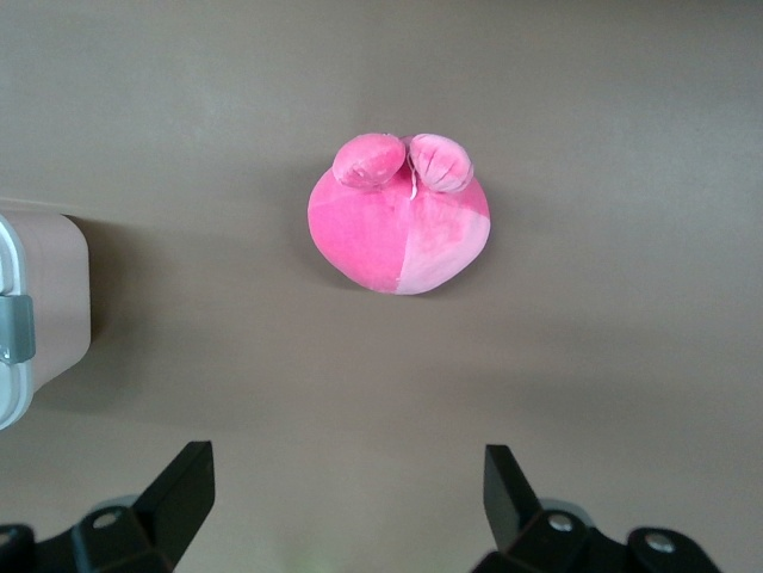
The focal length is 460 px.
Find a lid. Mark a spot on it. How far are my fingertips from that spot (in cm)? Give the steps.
Where the fingertips would meet: at (354, 456), depth ≈ 16.4 cm
Lid: at (17, 313), depth ≈ 41.5 cm
Ahead = object depth - fingertip depth = 41.5 - 16.4 = 25.1 cm
Right of the fingertips ≈ -32.3 cm
Down from the fingertips ≈ -3.7 cm
Total distance = √(ahead² + right² + down²) = √(25.1² + (-32.3)² + (-3.7)²) = 41.1 cm
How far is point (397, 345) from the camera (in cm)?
57.7
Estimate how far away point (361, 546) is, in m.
0.637
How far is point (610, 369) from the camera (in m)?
0.574
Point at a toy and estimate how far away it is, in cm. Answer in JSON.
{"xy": [398, 215], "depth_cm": 39.8}
